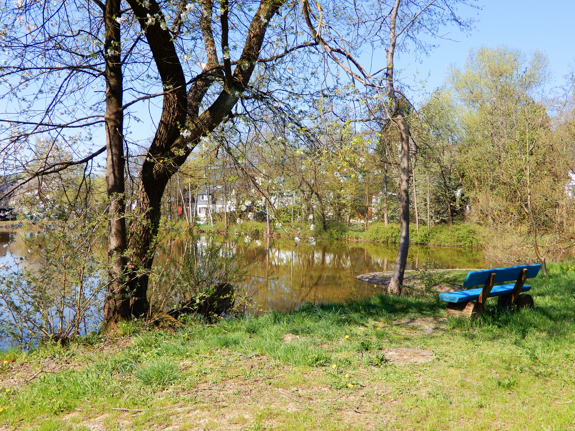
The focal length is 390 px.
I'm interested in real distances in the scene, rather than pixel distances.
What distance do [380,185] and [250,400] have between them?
101 ft

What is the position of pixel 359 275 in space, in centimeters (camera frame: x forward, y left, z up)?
(1561, -286, -242)

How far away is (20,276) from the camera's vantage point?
4.50m

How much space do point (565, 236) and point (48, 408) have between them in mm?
13902

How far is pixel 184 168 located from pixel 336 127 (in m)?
2.48

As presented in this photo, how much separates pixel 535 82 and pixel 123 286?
2402cm

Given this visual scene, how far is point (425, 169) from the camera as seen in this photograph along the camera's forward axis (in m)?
26.8

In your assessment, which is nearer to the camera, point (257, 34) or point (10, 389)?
point (10, 389)

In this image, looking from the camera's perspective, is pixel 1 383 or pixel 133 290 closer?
pixel 1 383

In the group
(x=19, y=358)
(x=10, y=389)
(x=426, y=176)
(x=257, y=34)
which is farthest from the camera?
(x=426, y=176)

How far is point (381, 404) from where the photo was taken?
10.1ft

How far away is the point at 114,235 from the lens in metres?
5.28

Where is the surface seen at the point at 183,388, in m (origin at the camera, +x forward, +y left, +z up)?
(3.35, 0.89, -1.49)

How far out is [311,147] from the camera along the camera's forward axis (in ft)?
18.4

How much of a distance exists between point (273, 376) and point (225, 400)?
596 mm

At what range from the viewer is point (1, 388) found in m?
3.57

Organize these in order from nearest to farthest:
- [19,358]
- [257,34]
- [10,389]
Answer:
[10,389], [19,358], [257,34]

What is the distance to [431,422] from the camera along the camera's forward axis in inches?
110

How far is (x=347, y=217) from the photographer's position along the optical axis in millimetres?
32781

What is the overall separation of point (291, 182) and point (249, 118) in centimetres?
120

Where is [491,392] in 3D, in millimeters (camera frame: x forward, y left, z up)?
(3213, -1676, -1456)

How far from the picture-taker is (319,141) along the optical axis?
5367mm

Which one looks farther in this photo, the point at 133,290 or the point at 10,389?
the point at 133,290
